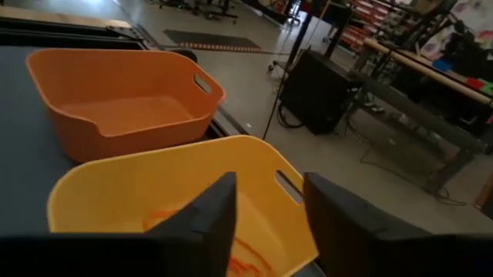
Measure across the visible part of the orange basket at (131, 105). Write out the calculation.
True size ≈ 20.3 cm
Edges: (48, 108), (212, 79)
Size in the image = √((212 − 48)² + (108 − 79)²) = 167 px
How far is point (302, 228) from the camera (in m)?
0.253
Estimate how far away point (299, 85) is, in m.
2.312
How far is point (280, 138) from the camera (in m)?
2.048
